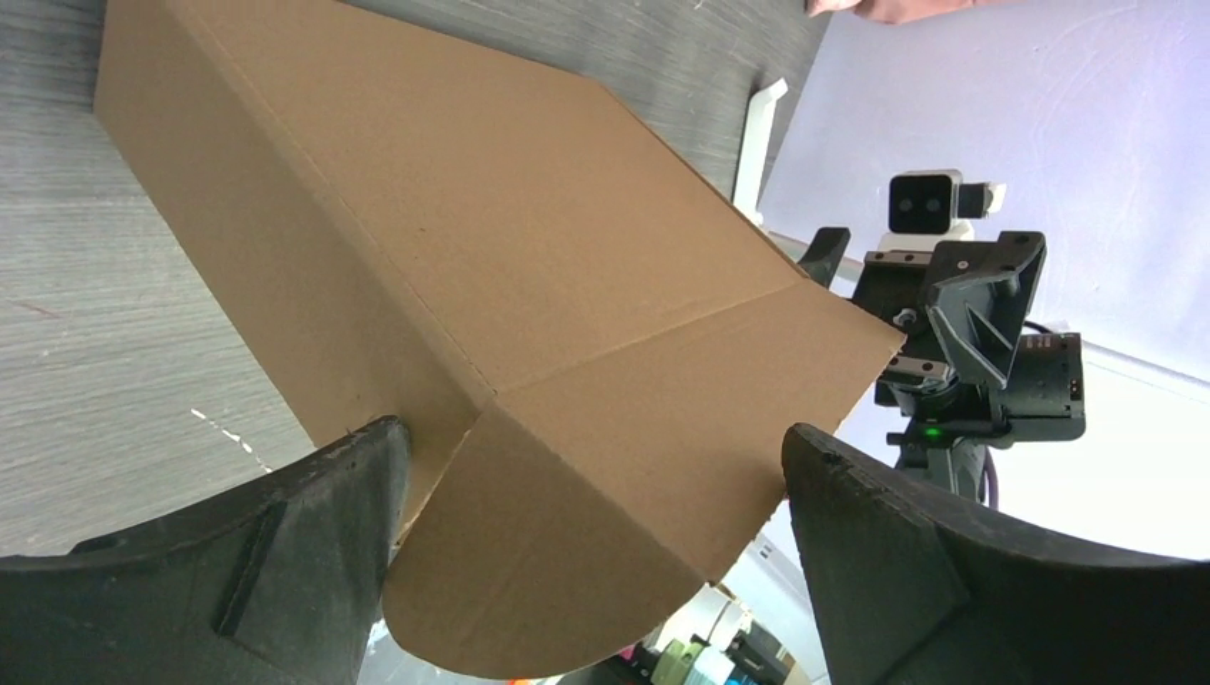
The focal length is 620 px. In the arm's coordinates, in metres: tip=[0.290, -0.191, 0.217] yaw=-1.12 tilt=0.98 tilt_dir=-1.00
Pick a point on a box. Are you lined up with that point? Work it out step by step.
Box: pixel (485, 274)
Spot straight below the gripper: (594, 420)
Gap right in the picture ≈ 0.010 m (measured parallel to the ground, though from here the point appears left of the landing spot)
Gap up in the picture ≈ 0.021 m
Picture right, in the arm's axes = (cos(yaw), sin(yaw)) = (cos(-1.12), sin(-1.12)) = (0.436, -0.900)
Picture up, in the arm's axes = (-sin(yaw), cos(yaw)) = (0.900, 0.436)
Move = gap right · picture right + gap up · picture up = 0.010 · (0.436, -0.900) + 0.021 · (0.900, 0.436) = (0.023, 0.000) m
Target = tip + move = (0.290, -0.191) + (0.023, 0.000) = (0.313, -0.191) m
Length of the move = √(0.023² + 0.000²) = 0.023 m
Lined up (within 0.02 m)? 0.023 ≥ 0.02, so no
